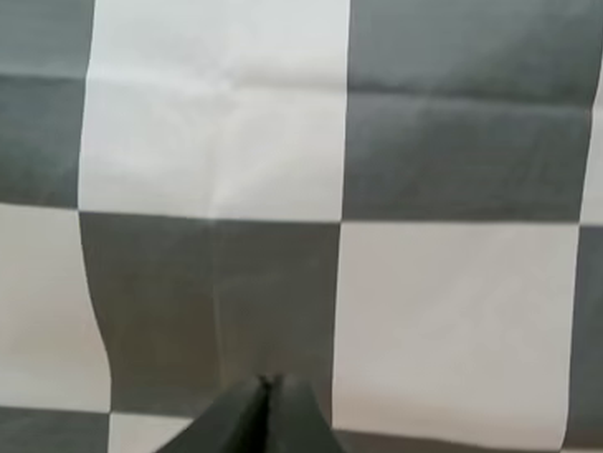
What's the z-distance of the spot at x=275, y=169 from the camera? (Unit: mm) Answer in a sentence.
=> The spot at x=275, y=169 has a depth from the camera of 394 millimeters.
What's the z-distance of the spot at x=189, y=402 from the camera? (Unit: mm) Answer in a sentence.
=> The spot at x=189, y=402 has a depth from the camera of 452 millimeters.
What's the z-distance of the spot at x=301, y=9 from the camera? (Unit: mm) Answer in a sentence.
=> The spot at x=301, y=9 has a depth from the camera of 396 millimeters.
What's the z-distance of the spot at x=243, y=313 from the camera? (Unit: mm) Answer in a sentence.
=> The spot at x=243, y=313 has a depth from the camera of 416 millimeters.
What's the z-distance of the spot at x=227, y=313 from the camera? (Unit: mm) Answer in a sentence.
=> The spot at x=227, y=313 has a depth from the camera of 418 millimeters.
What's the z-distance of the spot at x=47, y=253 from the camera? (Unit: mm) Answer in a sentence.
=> The spot at x=47, y=253 has a depth from the camera of 417 millimeters.
